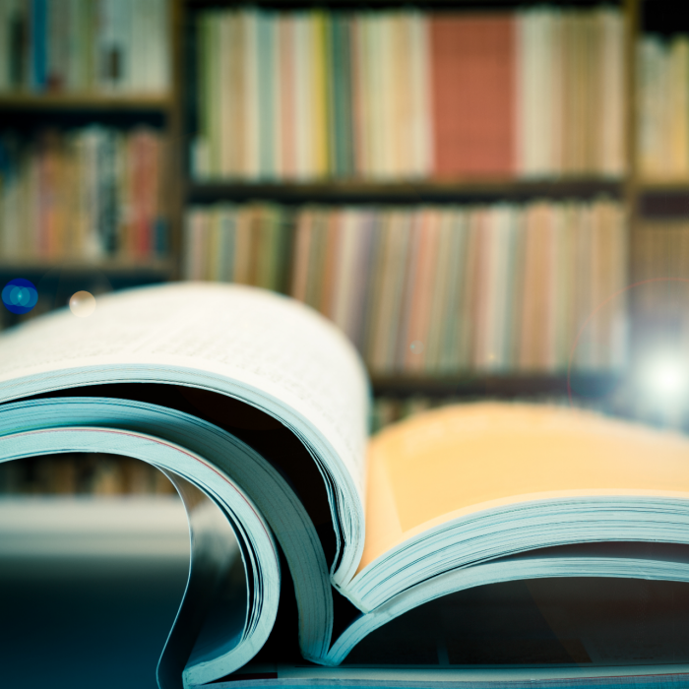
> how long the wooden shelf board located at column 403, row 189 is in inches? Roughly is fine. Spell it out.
twenty-four inches
